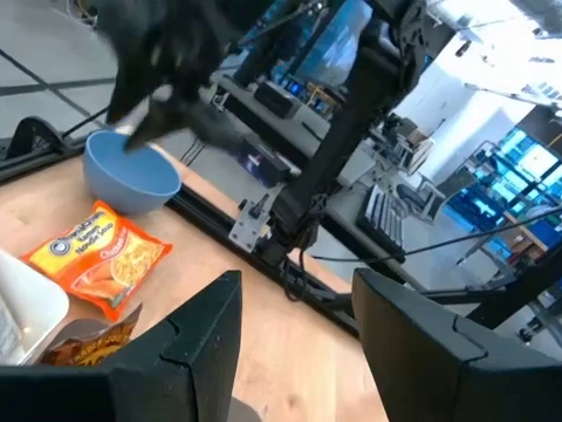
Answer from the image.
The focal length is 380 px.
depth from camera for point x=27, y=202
46.0 cm.
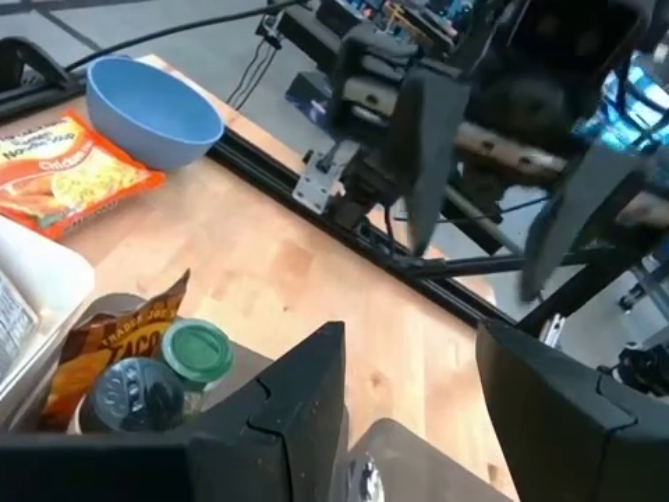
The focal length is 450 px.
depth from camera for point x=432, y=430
50.4 cm.
